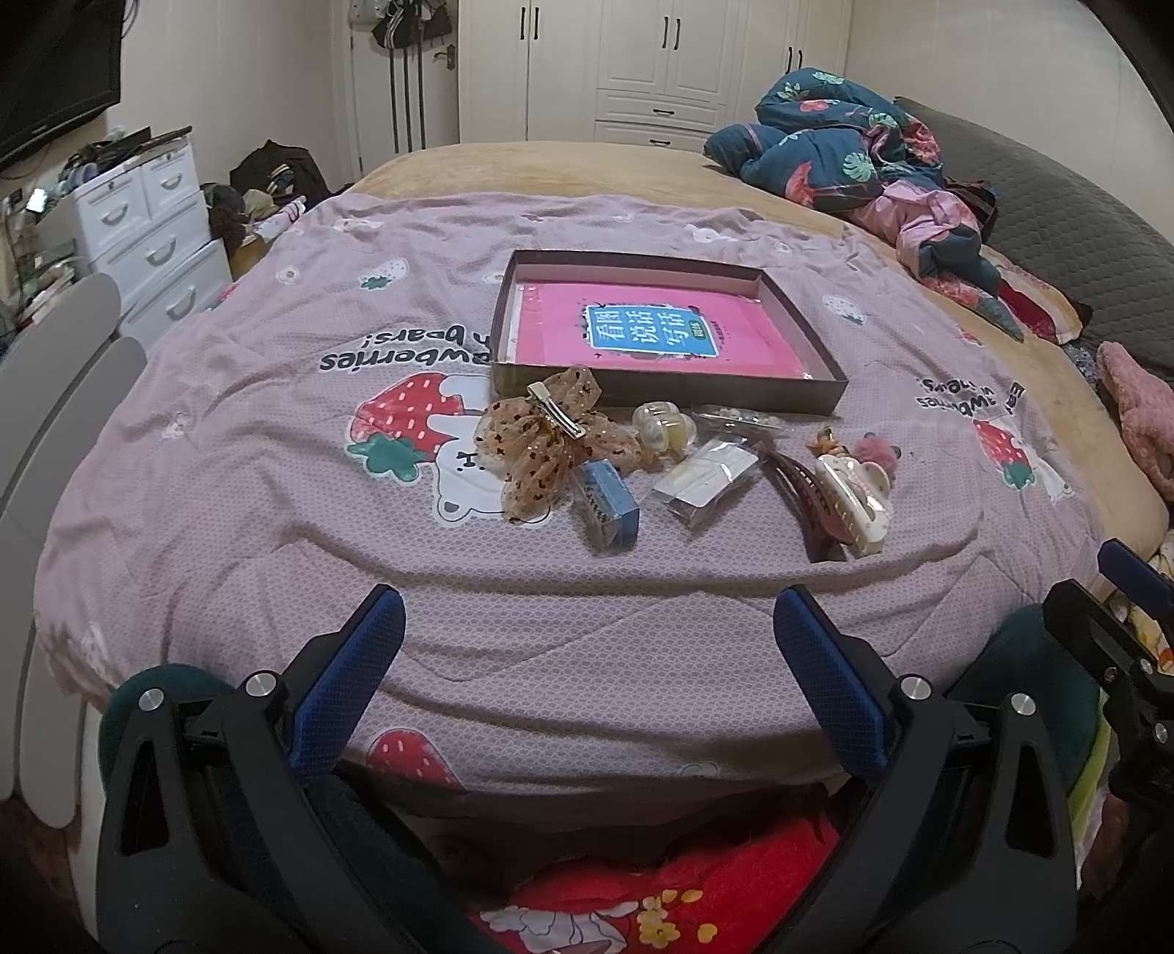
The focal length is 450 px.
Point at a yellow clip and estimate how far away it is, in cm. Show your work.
Pixel: (665, 431)
Edge pixels: (641, 440), (691, 419)
Size in the image = √((691 - 641)² + (440 - 419)²) = 54 px
True size ≈ 3.6 cm
Depth = focal length × true size / size in the image = 450 × 3.6 / 54 = 30.0 cm
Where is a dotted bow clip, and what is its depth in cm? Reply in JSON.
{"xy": [547, 441], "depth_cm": 27.6}
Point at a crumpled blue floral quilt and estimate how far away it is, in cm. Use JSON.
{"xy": [866, 155], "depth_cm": 84.7}
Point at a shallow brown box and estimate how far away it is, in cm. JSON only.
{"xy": [826, 391], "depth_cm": 34.8}
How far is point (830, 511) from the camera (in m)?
0.27
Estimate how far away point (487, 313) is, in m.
0.43
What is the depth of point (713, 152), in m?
1.21
